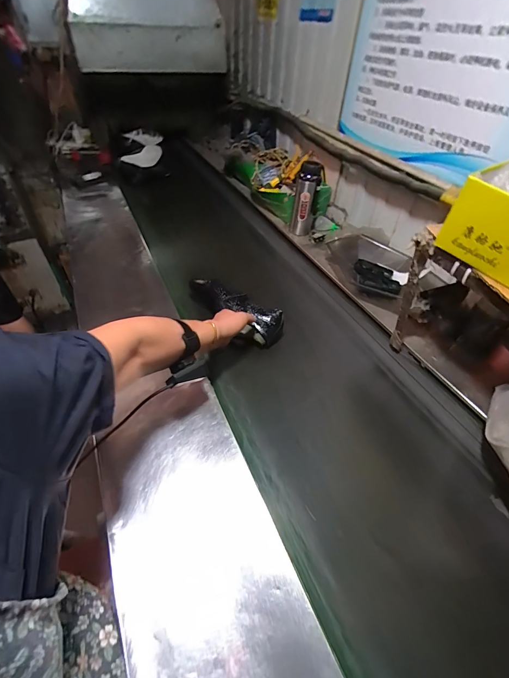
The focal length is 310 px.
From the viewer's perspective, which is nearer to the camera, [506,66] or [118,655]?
[118,655]

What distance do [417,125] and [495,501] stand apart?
892 millimetres

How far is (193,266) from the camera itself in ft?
5.433

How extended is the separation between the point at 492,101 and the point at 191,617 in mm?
1078

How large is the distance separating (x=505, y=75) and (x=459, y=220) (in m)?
0.394

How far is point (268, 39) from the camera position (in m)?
1.321

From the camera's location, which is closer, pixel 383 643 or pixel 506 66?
pixel 383 643

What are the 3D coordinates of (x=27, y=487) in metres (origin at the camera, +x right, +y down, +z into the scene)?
(-0.167, 0.109, 0.226)

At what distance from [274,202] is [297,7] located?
26.01 inches

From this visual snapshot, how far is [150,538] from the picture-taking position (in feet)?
1.473

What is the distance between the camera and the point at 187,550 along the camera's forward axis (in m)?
0.447

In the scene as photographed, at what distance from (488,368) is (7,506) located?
887 millimetres

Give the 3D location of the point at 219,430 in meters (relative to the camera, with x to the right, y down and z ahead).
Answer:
(-0.063, 0.161, 0.548)

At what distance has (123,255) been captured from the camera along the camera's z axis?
36.67 inches

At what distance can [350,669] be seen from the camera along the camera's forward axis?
1.255 feet

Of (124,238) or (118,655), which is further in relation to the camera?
(124,238)

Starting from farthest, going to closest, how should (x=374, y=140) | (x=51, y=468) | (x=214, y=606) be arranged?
1. (x=374, y=140)
2. (x=214, y=606)
3. (x=51, y=468)

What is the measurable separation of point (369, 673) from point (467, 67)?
43.51 inches

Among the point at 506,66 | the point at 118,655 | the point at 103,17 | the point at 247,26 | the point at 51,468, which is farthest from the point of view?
the point at 247,26

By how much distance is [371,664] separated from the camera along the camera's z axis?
39.1 centimetres

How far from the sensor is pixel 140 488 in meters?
0.488

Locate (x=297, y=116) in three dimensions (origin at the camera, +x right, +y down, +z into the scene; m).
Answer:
(0.172, -0.889, 1.234)

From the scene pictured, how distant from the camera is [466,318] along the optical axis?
2.434ft
